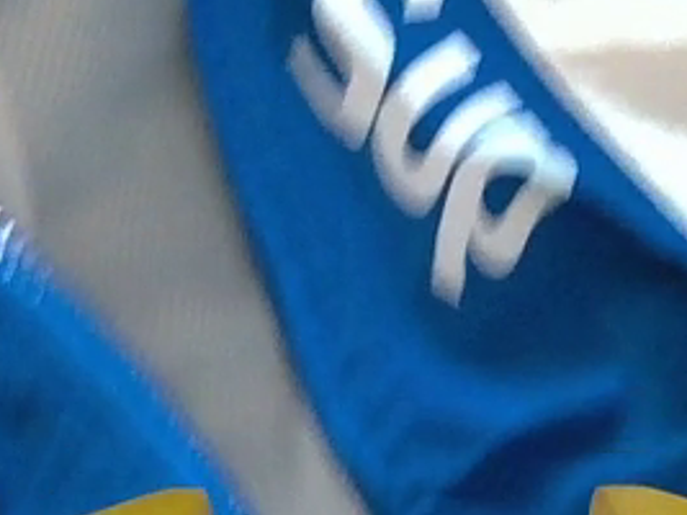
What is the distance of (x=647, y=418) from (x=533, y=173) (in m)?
0.065

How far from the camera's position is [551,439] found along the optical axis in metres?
0.241

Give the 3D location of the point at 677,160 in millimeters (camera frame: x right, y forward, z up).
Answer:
(82, 242, 24)

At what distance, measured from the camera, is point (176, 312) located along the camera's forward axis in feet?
0.722

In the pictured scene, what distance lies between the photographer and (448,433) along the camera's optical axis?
23.8 centimetres

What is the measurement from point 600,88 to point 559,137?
15 mm

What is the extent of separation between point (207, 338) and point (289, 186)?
0.141ft

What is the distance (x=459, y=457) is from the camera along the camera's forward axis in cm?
24.0

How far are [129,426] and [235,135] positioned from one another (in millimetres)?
59

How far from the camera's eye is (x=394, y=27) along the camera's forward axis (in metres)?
0.209

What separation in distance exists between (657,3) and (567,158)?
43mm

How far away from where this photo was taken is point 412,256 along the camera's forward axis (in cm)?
22.4

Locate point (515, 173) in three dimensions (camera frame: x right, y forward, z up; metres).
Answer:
(0.041, 0.240, 0.020)

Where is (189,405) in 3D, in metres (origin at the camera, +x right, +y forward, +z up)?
(-0.033, 0.223, -0.031)

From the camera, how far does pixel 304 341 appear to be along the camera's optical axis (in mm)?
221

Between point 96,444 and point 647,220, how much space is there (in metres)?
0.141

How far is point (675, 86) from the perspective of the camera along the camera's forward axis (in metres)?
0.240

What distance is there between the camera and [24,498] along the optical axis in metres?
0.180
